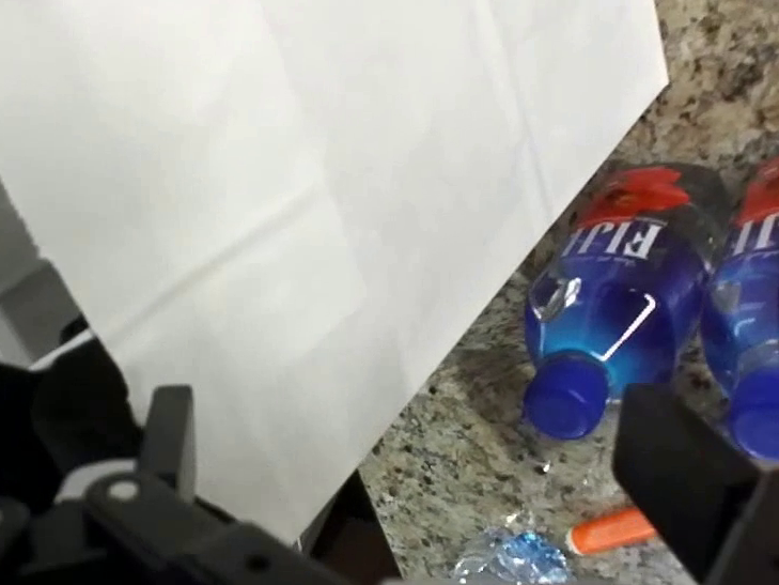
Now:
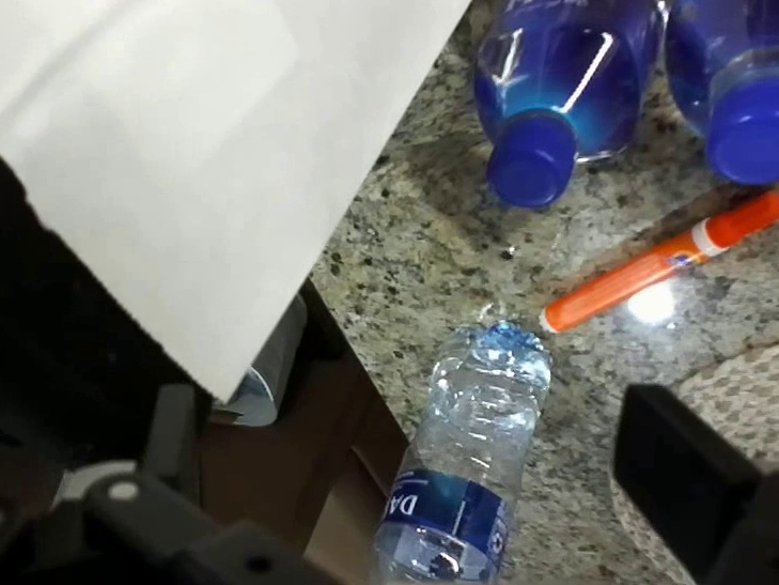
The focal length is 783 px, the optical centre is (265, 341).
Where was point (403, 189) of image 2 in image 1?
[449, 390]
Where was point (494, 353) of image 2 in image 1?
[518, 561]
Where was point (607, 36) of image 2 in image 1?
[650, 299]
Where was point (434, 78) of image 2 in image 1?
[491, 297]
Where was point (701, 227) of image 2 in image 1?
hidden
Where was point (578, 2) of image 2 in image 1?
[627, 262]
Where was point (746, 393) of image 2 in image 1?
out of view
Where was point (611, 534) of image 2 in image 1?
out of view
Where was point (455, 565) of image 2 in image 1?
out of view
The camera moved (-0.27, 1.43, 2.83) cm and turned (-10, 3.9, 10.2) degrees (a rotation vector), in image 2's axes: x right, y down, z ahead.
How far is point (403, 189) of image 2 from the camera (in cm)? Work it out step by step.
Match in image 1: (449, 390)
Lens distortion: small
Without the rotation = (449, 390) rotated by (10, -3.9, -10.2) degrees = (388, 225)
Shift in y = 225 - 189 = 36 px
Pixels from centre = 225 - 341 = -116 px
Depth = (focal length · move down - pixels from centre · move ahead) / shift = (783 · 1.43 - (-116) · 2.83) / 36 = (1119.69 - (-328.28)) / 36 = 1447.97 / 36 = 40.2 cm
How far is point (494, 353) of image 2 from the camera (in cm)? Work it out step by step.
Match in image 1: (518, 561)
Lens distortion: small
Without the rotation = (518, 561) rotated by (10, -3.9, -10.2) degrees = (476, 376)
Shift in y = 376 - 353 = 23 px
Pixels from centre = 376 - 341 = 35 px
Depth = (focal length · move down - pixels from centre · move ahead) / shift = (783 · 1.43 - 35 · 2.83) / 23 = (1119.69 - 99.05) / 23 = 1020.64 / 23 = 44.4 cm
